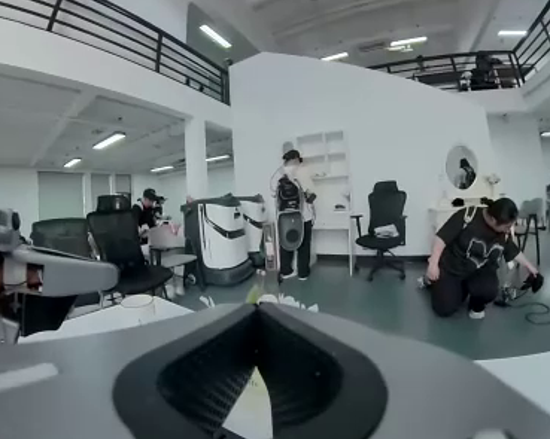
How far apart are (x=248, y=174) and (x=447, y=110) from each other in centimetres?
299.5

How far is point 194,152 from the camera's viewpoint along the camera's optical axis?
2.969 meters

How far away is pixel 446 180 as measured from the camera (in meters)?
2.432

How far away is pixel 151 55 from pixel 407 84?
3510mm

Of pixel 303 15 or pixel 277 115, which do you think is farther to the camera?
pixel 303 15

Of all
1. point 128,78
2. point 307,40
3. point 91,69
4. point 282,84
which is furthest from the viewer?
point 307,40

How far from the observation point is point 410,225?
8.853 feet

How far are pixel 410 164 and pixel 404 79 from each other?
1.156 meters

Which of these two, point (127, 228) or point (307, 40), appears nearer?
point (127, 228)

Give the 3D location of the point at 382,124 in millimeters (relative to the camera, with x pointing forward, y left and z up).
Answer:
(2659, -1429, 1219)

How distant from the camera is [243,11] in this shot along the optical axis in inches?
149.17

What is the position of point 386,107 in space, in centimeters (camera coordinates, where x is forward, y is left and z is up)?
(260.5, -150.3, 143.8)

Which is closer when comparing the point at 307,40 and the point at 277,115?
the point at 277,115

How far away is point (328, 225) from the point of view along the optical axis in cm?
272.3

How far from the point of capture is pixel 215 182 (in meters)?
5.809

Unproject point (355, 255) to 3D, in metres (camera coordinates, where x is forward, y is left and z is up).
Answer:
(3.007, -1.094, -0.496)

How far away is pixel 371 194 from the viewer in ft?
9.057

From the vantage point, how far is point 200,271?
2453 mm

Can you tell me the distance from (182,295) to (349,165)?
2.549 metres

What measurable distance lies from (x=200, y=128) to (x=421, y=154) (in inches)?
120.32

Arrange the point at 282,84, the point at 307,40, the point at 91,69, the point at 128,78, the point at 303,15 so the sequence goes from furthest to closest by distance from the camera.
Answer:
the point at 307,40 > the point at 303,15 > the point at 282,84 > the point at 128,78 > the point at 91,69

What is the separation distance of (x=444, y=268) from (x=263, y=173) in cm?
261.8

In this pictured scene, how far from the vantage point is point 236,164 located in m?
3.584
